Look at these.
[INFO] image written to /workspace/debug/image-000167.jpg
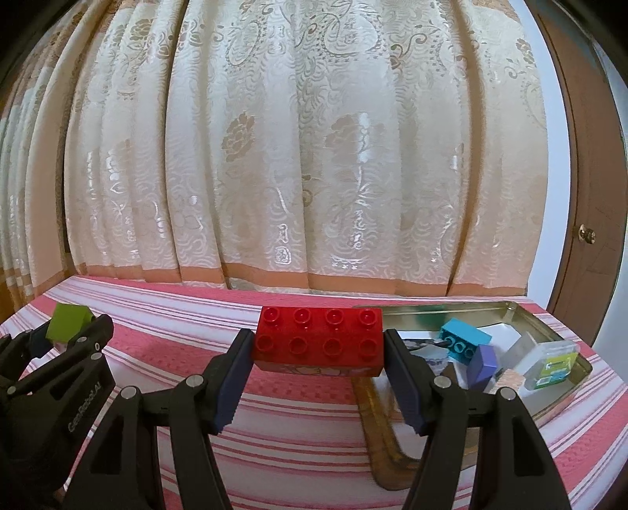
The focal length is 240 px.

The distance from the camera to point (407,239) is 40.2 cm.
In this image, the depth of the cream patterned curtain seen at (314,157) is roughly 35.1 cm.
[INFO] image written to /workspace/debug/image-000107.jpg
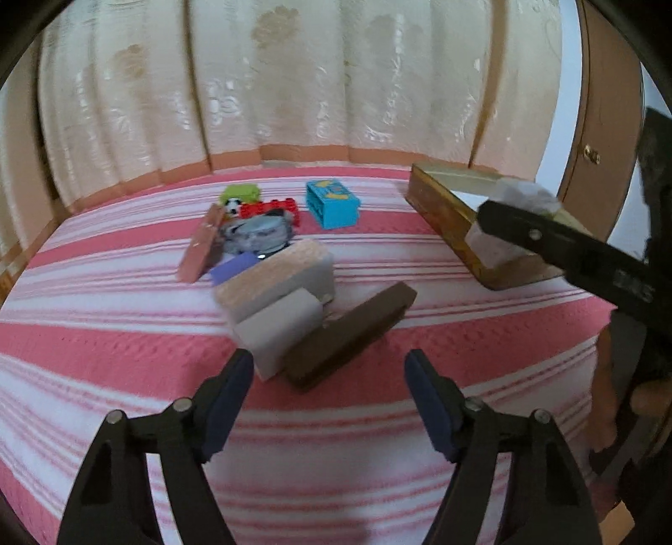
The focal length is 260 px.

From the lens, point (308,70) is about 29.1 cm away.
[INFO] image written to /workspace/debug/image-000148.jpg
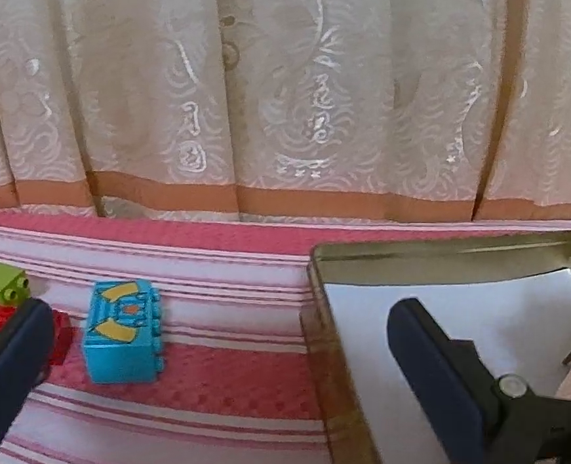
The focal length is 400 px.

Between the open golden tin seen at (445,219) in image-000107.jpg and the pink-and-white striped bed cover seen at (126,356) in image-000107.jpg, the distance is 32.1 cm.
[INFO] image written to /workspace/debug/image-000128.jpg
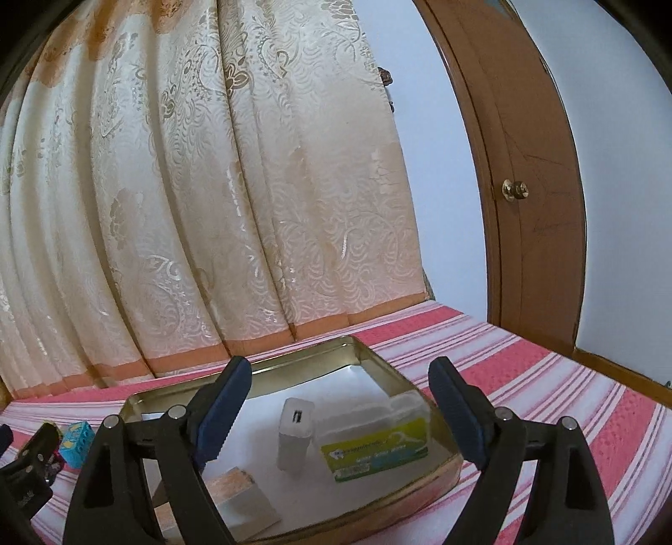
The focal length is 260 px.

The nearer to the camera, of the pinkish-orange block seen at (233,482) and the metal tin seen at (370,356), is the pinkish-orange block.
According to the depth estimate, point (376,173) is 37.0 cm from the camera.
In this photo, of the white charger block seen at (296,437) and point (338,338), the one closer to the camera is the white charger block seen at (296,437).
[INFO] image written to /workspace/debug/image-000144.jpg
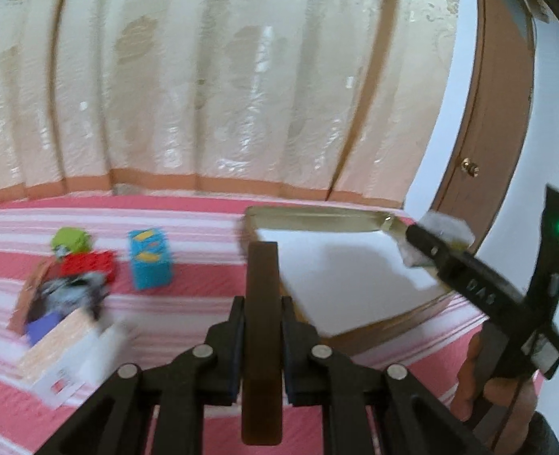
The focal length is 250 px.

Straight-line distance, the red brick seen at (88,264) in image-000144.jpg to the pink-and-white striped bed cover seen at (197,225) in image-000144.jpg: 16.9 cm.
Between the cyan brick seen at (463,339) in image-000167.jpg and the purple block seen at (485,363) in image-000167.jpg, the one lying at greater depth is the cyan brick.
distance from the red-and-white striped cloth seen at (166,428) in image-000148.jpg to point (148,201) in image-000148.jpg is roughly 26.2 cm
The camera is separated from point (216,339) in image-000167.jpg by 27.9 cm.
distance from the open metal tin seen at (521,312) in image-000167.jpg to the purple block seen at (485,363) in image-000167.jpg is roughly 18.3 cm
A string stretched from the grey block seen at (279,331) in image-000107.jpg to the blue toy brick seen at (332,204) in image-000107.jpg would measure 16.1 cm.
